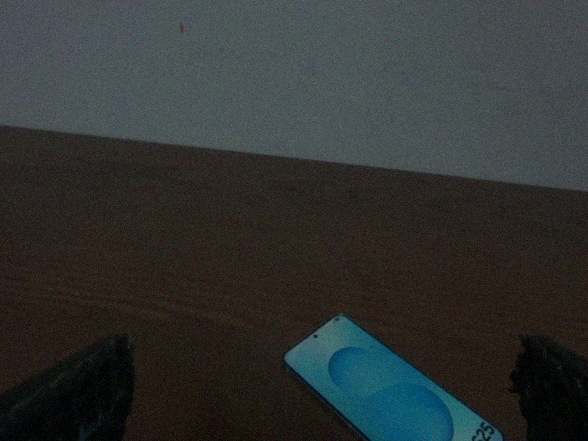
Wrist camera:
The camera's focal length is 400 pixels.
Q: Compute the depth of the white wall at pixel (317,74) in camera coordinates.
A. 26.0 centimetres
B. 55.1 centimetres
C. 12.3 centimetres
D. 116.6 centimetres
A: B
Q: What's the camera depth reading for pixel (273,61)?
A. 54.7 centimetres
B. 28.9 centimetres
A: A
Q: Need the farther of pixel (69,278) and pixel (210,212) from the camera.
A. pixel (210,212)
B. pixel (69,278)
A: A
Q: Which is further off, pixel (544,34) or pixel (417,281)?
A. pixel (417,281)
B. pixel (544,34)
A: B
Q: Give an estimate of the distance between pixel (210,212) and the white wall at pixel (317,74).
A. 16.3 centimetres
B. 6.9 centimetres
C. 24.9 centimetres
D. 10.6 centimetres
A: C
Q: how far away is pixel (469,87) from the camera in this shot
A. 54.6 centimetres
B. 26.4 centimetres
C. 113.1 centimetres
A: A
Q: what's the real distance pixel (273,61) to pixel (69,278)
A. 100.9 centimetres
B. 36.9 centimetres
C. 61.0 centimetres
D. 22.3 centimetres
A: B
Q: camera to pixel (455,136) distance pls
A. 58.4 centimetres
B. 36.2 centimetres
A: A
